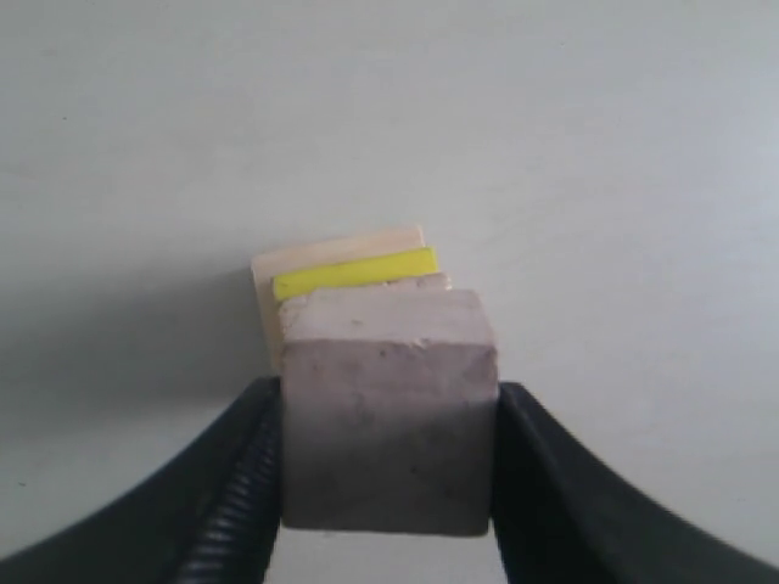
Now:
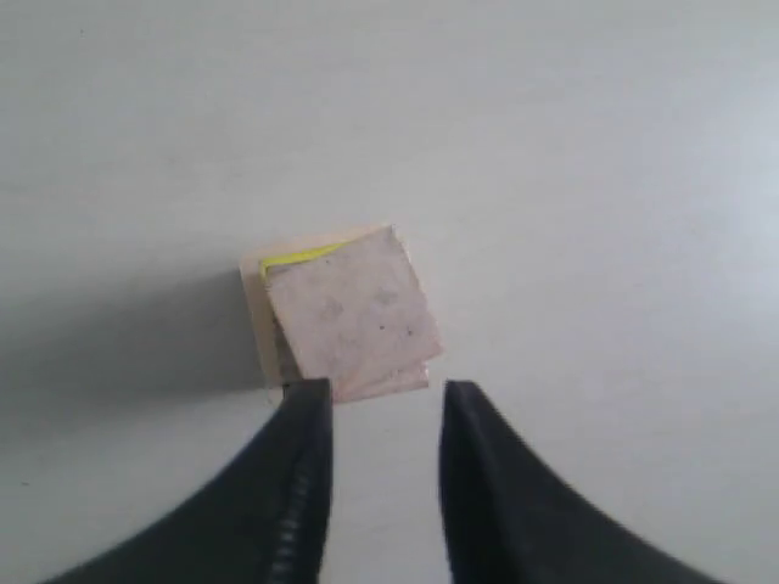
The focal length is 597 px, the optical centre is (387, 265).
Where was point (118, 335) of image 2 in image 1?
[123, 332]
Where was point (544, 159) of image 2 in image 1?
[597, 154]
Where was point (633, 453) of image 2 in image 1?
[678, 483]
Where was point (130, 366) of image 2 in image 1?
[135, 367]
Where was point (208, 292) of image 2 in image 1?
[220, 290]
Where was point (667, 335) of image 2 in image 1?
[724, 355]
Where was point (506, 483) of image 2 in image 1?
on the gripper
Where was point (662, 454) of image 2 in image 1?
[710, 485]
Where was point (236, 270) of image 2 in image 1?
[249, 271]
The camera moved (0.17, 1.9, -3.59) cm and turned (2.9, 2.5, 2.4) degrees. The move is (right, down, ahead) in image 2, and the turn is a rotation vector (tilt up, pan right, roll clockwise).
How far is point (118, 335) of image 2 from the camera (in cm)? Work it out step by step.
Match in image 1: (123, 332)
Lens distortion: small
With the camera's turn undone = (123, 332) rotated by (-2.9, -2.5, -2.4) degrees = (93, 376)
Parallax in y = 376 − 335 = 41 px
Pixels from centre = 376 − 265 = 111 px
Depth = (focal length × move down − pixels from centre × move ahead) / parallax = (597 × 1.9 − 111 × (-3.59)) / 41 = (1134.3 − (-398.49)) / 41 = 1532.79 / 41 = 37.4 cm
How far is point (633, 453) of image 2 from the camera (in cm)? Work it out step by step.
Match in image 1: (678, 483)
Lens distortion: small
With the camera's turn undone = (678, 483) rotated by (-2.9, -2.5, -2.4) degrees = (661, 501)
Parallax in y = 501 − 453 = 48 px
Pixels from centre = 501 − 265 = 236 px
Depth = (focal length × move down − pixels from centre × move ahead) / parallax = (597 × 1.9 − 236 × (-3.59)) / 48 = (1134.3 − (-847.24)) / 48 = 1981.54 / 48 = 41.3 cm
